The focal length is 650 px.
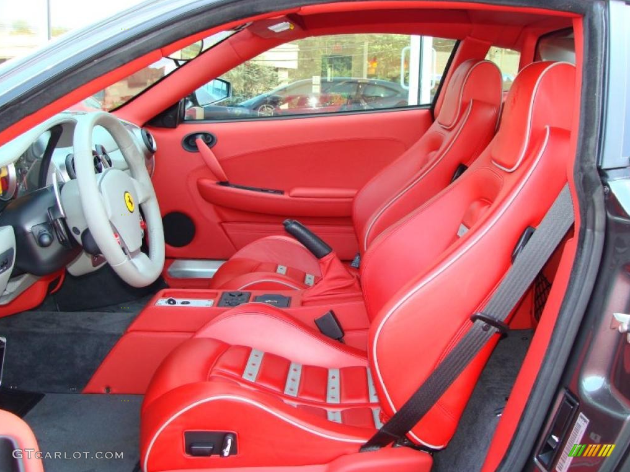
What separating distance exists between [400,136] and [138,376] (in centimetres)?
155

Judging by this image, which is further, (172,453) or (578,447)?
(172,453)

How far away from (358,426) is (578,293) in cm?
59

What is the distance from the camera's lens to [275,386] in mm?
1536

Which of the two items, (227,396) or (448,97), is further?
(448,97)

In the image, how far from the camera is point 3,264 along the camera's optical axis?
1558 millimetres

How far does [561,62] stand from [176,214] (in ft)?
6.66

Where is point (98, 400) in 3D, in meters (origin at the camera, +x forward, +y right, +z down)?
(2.07, -0.69, 0.53)

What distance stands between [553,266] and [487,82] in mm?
827

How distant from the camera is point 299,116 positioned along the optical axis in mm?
2925

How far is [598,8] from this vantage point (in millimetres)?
1072

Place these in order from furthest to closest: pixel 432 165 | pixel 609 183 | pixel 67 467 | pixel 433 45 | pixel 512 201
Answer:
pixel 433 45 → pixel 432 165 → pixel 67 467 → pixel 512 201 → pixel 609 183

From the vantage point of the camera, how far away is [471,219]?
1.57 metres

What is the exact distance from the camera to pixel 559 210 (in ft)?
3.89

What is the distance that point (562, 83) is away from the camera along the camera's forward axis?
1.31 meters

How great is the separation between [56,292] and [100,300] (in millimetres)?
187

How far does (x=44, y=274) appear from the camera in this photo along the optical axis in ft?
5.82

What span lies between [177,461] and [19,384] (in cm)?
94

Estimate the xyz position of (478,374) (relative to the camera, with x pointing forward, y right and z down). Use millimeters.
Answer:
(1309, 331, 281)

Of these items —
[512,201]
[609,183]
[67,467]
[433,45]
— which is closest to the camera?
[609,183]

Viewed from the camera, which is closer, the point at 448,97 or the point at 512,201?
the point at 512,201

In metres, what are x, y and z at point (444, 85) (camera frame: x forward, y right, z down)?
(2.70, 0.54, -0.63)

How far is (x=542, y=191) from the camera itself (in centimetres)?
124
